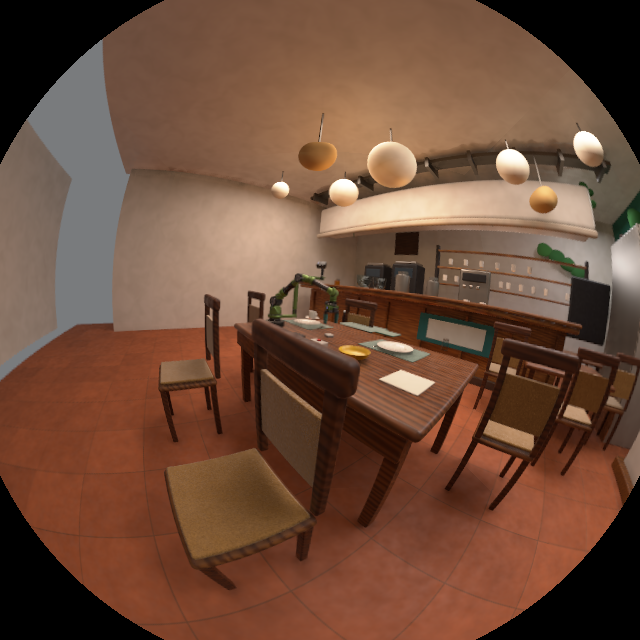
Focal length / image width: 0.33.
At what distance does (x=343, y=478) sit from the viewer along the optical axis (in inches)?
42.89

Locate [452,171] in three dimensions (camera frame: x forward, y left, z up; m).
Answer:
(2.755, -2.450, 2.746)

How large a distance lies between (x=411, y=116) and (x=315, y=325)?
3029 mm

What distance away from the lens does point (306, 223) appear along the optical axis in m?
5.726

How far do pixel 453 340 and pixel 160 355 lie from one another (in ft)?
14.360

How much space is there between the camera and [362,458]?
1.281 m

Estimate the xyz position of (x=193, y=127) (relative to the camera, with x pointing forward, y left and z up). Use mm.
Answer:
(1960, 1987, 3024)

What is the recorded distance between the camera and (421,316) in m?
3.192

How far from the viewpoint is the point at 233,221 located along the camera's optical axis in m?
4.451

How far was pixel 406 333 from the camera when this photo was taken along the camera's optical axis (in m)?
3.496

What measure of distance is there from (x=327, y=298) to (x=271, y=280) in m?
1.570

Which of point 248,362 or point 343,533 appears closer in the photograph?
point 343,533

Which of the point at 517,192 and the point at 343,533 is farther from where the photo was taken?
the point at 517,192

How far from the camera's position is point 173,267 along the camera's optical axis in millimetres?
3812

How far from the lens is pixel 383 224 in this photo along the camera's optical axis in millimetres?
3872

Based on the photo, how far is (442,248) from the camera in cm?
481.3

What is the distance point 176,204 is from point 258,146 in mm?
2239

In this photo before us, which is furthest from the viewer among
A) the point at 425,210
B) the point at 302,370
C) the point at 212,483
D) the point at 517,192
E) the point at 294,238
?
the point at 294,238

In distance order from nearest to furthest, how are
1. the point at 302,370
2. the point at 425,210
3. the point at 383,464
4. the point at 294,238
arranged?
the point at 302,370, the point at 383,464, the point at 425,210, the point at 294,238

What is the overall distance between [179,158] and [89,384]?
4217 mm

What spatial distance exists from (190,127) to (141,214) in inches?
87.44

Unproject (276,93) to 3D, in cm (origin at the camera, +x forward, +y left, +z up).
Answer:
(155.3, 54.2, 282.4)

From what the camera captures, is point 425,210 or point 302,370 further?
point 425,210
